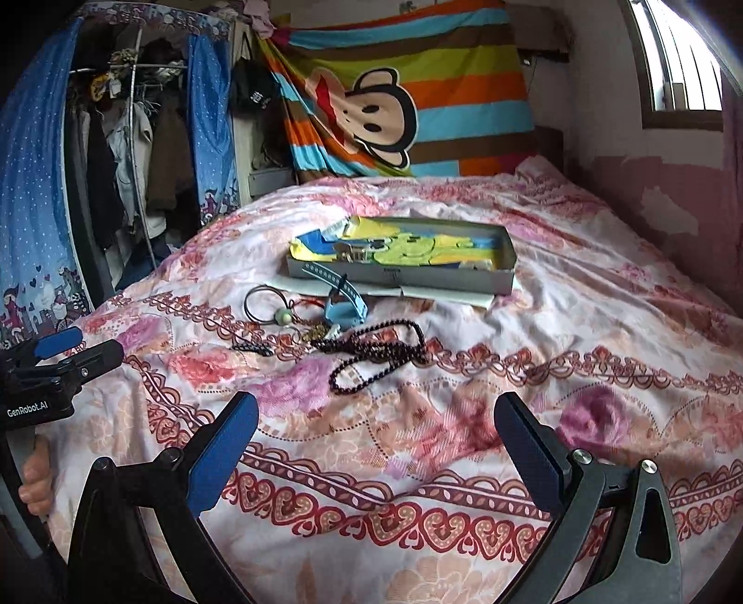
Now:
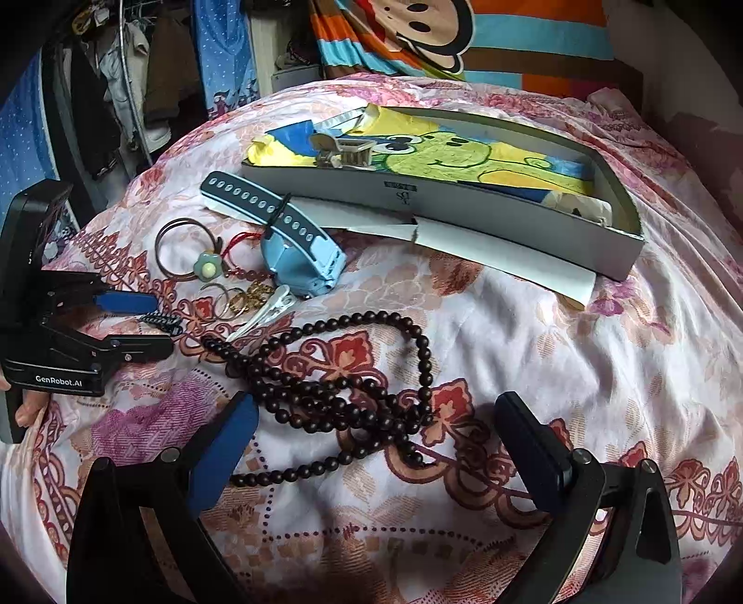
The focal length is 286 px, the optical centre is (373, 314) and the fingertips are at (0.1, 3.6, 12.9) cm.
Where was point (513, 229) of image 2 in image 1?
[450, 283]
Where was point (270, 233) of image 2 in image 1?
[336, 293]
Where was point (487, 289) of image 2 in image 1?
[438, 307]
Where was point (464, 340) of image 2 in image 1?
[433, 325]
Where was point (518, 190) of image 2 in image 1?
[452, 264]
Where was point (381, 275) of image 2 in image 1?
[388, 312]
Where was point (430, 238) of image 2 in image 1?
[409, 292]
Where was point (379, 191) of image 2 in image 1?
[380, 273]
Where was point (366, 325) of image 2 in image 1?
[391, 326]
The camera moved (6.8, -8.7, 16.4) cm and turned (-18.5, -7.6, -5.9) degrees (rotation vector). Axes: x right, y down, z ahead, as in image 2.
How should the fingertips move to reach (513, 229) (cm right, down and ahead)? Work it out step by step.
In image 1: (450, 283)
Lens distortion: too large to triangulate
Depth by eye ≈ 15.6 cm
Right of the camera ≈ 8.7 cm
Down from the camera ≈ -5.2 cm
From the fingertips = (right, down, depth) - fingertips = (8.7, -5.2, 15.6) - (0.1, 3.6, 12.9) = (8.6, -8.8, 2.7) cm
Between the fingers? no
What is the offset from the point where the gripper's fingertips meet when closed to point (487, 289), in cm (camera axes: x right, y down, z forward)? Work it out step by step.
In image 1: (438, 307)
Lens distortion: small
Corrected for the turn = (438, 307) rotated by (18.5, 7.6, 5.9) degrees = (490, 218)
Shift in y = 218 - 289 = -71 px
Pixels from centre = 218 - 314 = -96 px
Depth = (focal length × move down - pixels from centre × move ahead) / shift = (286 × (-8.7) - (-96) × 16.4) / (-71) = (-2488.2 - (-1574.4)) / (-71) = -913.8 / (-71) = 12.9 cm
Right of the camera ≈ 5.5 cm
Down from the camera ≈ -1.2 cm
From the fingertips = (right, down, depth) - fingertips = (5.5, -1.2, 12.9) - (0.1, 3.6, 12.9) = (5.4, -4.8, 0.0) cm
Between the fingers? no
